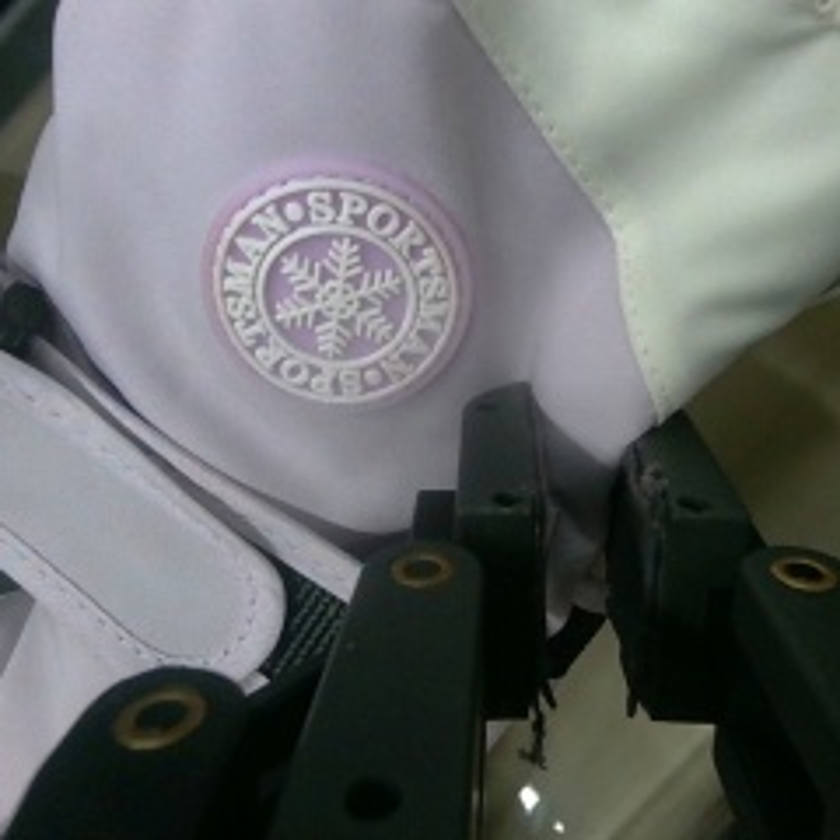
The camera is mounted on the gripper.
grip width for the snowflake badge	3.1 cm
